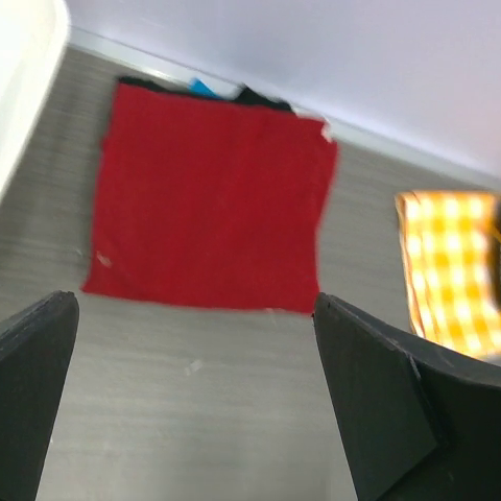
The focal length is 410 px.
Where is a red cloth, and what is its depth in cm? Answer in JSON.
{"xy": [214, 187], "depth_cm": 43.7}
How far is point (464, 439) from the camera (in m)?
0.066
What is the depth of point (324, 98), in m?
0.512
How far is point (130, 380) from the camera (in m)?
0.432
